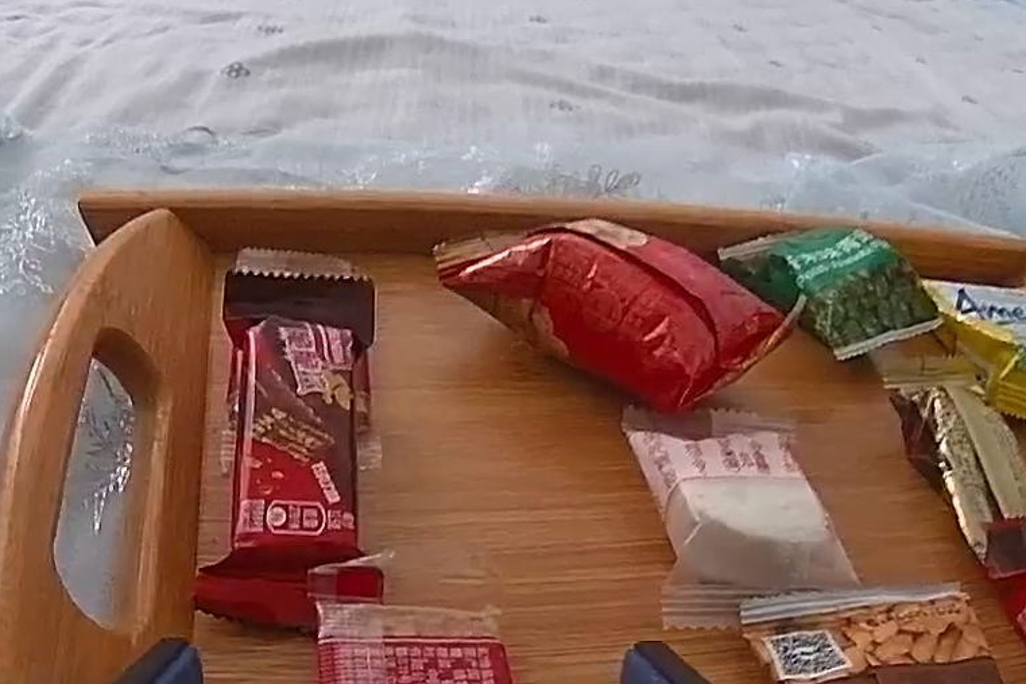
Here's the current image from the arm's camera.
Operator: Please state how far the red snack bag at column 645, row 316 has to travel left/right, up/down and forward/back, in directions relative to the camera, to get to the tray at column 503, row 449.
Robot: Left 0.03 metres, then down 0.03 metres, then forward 0.00 metres
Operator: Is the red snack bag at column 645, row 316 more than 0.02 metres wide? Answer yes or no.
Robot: Yes
